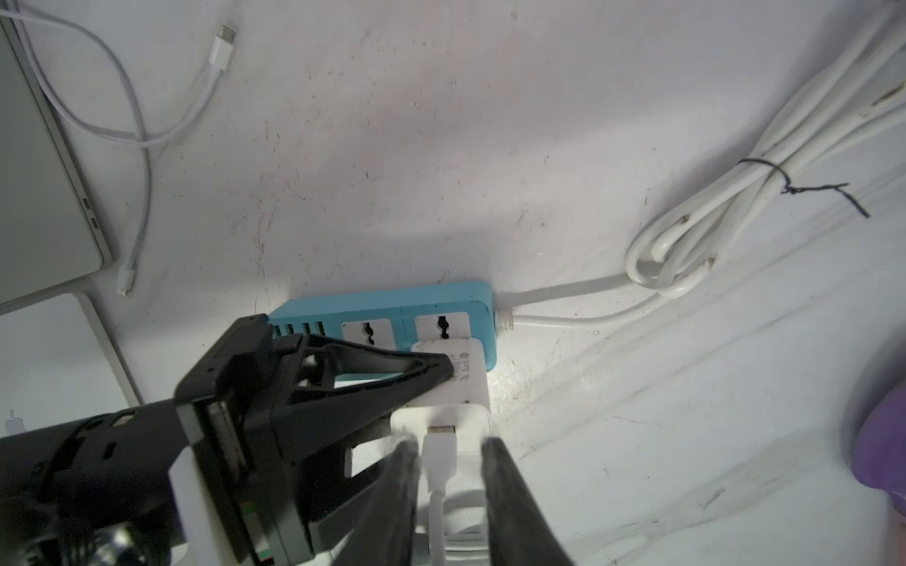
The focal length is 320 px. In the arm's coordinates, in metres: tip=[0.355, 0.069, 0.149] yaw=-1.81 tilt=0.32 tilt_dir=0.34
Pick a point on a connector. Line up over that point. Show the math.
Connector: at (222, 50)
Spot straight below the gripper: (478, 338)
Error right in the picture: about -0.177 m
Error up in the picture: about 0.164 m
Picture right, in the arm's axes = (cos(yaw), sin(yaw)) = (cos(-1.81), sin(-1.81)) = (-0.237, -0.972)
Picture up, in the arm's axes = (-sin(yaw), cos(yaw)) = (0.972, -0.237)
Move = error right * picture right + error up * picture up = -0.177 * (-0.237, -0.972) + 0.164 * (0.972, -0.237) = (0.201, 0.133) m
Target = tip + move = (0.355, 0.069) + (0.201, 0.133) = (0.556, 0.202) m
Distance to move = sqrt(0.201^2 + 0.133^2) = 0.241 m
Lined up to begin with (within 0.02 m)? 0.241 >= 0.02, so no
